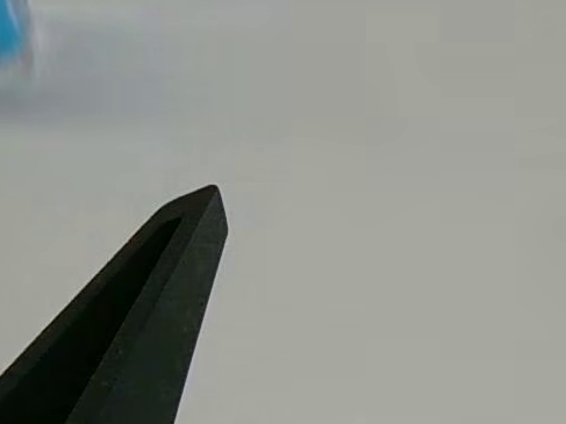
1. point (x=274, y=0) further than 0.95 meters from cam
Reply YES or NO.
NO
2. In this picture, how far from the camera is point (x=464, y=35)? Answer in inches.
17.2 inches
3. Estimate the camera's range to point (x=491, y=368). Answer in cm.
33.4 centimeters
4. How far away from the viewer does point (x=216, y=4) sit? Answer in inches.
17.6 inches
